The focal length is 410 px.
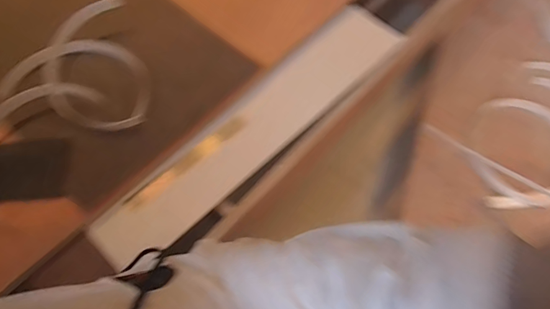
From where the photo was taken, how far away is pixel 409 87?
42.41 inches

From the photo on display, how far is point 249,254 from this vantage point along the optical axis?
0.325 m

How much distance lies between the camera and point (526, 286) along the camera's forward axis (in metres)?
0.173

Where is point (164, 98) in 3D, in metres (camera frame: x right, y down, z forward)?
(-0.172, -0.087, 0.635)

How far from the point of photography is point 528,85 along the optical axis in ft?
3.083

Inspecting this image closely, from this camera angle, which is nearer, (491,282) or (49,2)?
(491,282)

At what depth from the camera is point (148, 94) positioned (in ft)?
2.082

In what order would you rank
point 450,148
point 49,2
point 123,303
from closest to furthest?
1. point 123,303
2. point 450,148
3. point 49,2

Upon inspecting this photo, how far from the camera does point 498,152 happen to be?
0.831 metres

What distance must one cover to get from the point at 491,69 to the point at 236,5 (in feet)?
1.977

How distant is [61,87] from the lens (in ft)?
2.102

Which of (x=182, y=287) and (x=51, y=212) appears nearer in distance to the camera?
(x=182, y=287)

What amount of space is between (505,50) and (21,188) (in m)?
1.040

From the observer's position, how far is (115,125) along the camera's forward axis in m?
0.615

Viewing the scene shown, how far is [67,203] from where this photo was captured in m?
0.581

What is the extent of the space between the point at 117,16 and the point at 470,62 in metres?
0.766

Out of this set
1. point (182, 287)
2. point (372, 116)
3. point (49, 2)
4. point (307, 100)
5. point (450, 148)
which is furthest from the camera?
point (49, 2)

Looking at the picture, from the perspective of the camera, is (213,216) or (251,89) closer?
(213,216)

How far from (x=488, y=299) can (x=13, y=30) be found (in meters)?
1.402

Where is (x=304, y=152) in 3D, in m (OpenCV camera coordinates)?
(0.048, -0.003, 0.672)

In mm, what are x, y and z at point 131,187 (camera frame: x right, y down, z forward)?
(-221, 50, 617)

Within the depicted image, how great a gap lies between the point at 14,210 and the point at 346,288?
20.61 inches

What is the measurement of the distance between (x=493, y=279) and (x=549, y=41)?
41.16 inches
